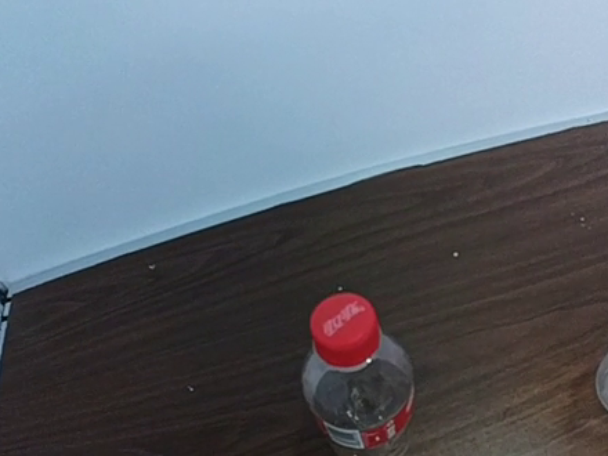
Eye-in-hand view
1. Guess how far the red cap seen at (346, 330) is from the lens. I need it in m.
0.199 m
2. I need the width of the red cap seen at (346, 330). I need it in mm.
29 mm
